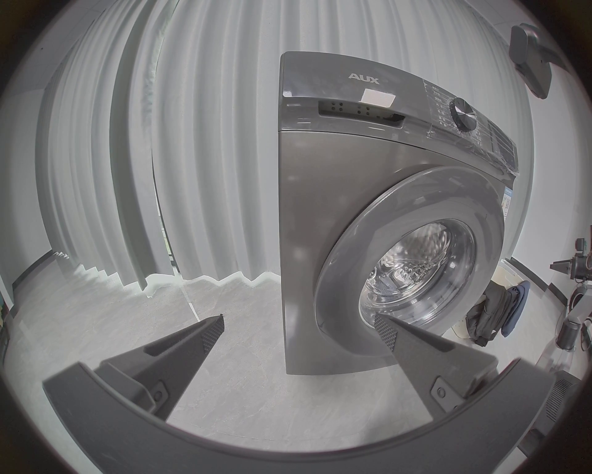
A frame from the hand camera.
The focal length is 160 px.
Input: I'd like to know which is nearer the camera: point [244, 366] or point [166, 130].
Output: Point [244, 366]
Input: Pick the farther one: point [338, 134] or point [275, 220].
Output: Point [275, 220]
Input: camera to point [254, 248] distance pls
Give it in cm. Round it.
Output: 87 centimeters
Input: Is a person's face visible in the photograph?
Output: No, no person's face is visible in the photograph.
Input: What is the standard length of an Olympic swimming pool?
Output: 50 metres
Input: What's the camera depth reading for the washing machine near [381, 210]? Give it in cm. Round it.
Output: 20 centimeters
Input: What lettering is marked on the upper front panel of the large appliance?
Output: The letters "AUX"
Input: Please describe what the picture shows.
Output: The picture shows a wide-angle view of a grey front-loading washing machine standing before pale vertical drapes, with dark gripper jaws in the foreground.
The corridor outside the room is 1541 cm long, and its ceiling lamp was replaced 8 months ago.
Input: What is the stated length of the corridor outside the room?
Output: 1541 cm
